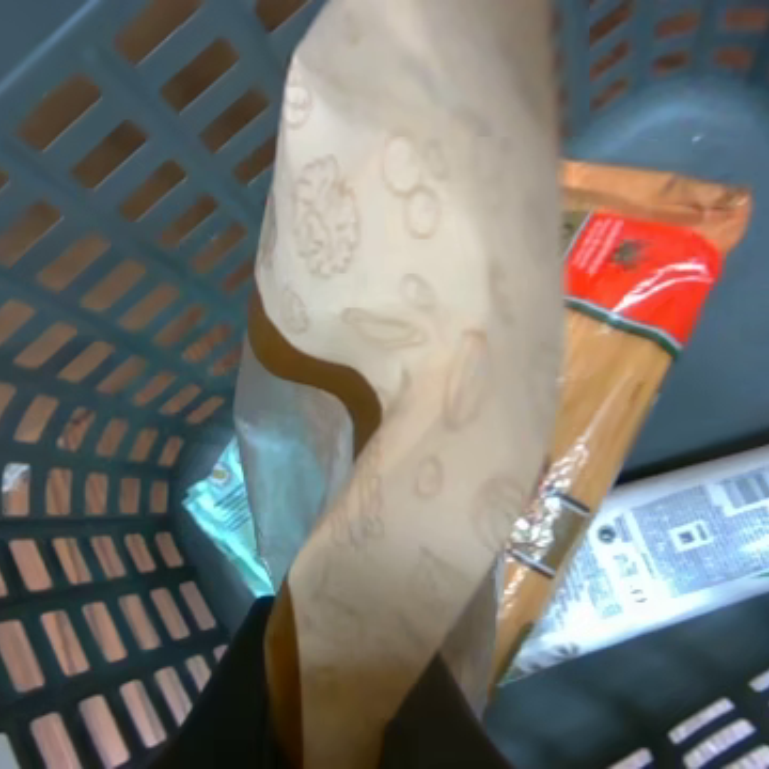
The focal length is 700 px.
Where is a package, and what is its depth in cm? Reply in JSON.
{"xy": [727, 530], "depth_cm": 26.5}
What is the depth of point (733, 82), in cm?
31.5
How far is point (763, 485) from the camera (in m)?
0.261
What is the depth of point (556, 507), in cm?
27.6
